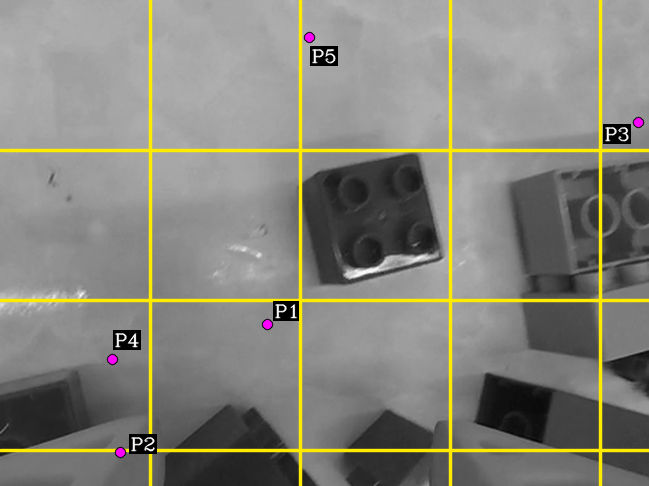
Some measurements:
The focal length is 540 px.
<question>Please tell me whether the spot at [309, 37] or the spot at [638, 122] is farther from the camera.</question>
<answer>spot at [638, 122]</answer>
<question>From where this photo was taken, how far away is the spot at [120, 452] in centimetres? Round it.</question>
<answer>7</answer>
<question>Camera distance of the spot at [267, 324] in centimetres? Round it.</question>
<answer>16</answer>
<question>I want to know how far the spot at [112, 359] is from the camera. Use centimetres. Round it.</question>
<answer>14</answer>
